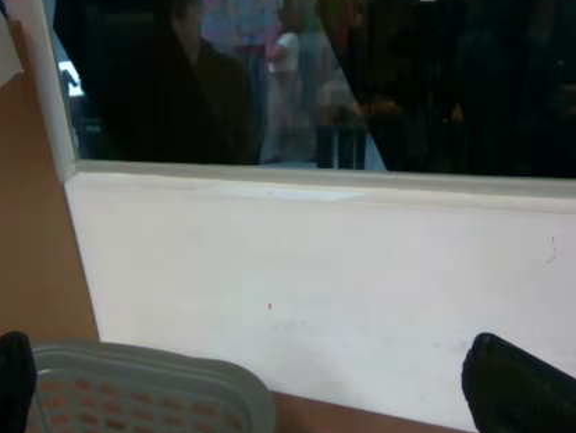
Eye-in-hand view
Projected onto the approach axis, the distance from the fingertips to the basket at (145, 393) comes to 25 cm.
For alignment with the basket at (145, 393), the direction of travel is left.
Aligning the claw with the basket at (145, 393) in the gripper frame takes 10 cm to the left and 30 cm down.
